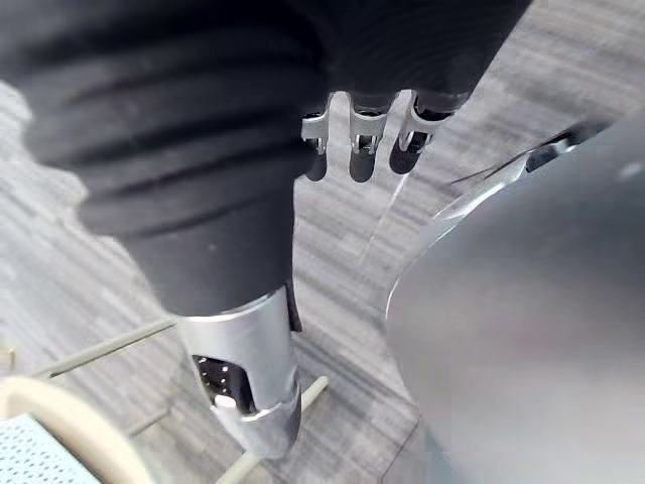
Q: From the camera's point of view, which is nearer: point [122, 126] or point [375, 377]? Answer in a sentence.
A: Measured from the camera, the closer of point [122, 126] and point [375, 377] is point [122, 126].
Q: Compare point [472, 277] with point [304, 197]: which one is closer to the camera? Answer in a sentence.
A: Looking at point [472, 277] and point [304, 197], the camera sits closer to point [472, 277].
Q: Find which of point [372, 217] and point [626, 431] lies farther from the camera. Answer in a sentence.
A: Measured from the camera, the farther of point [372, 217] and point [626, 431] is point [372, 217].
Q: how far is it point [372, 217] to point [63, 295]
Round it. Tell me briefly.
A: As the crow flies, point [372, 217] to point [63, 295] is 1.16 meters.
Q: Camera-to-point [63, 295] range? Round it. Tell me briefly.
A: The photo places point [63, 295] at a depth of 1.12 meters.
